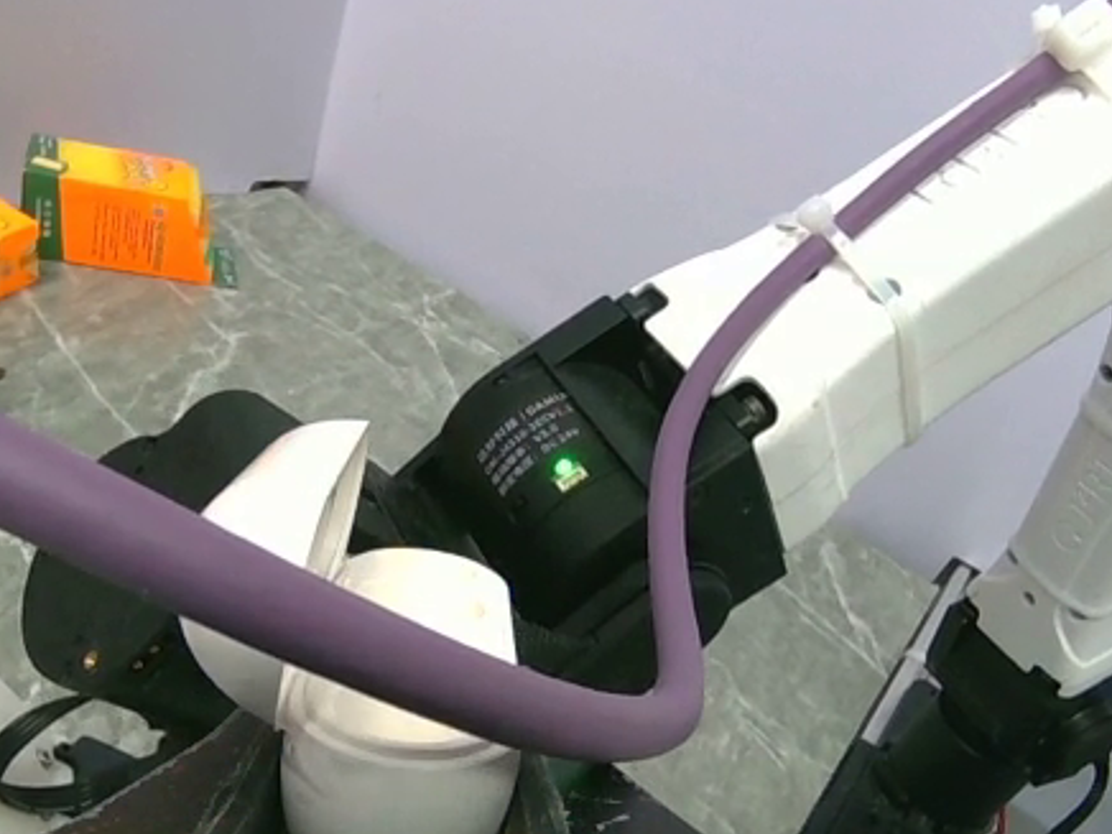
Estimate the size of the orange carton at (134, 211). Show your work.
True span ≈ 13.2 cm
Opposite edges: (25, 193), (211, 224)
Span in the image = √((211 - 25)² + (224 - 193)²) = 189 px
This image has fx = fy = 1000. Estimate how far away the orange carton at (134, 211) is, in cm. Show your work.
Distance = focal length · true span / span in the image = 1000 · 13.2 / 189 = 69.8 cm
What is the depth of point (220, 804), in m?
0.092
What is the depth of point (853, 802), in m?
0.540
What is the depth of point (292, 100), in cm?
94.9
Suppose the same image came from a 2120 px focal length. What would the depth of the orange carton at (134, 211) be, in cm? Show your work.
Distance = focal length · true span / span in the image = 2120 · 13.2 / 189 = 148.1 cm
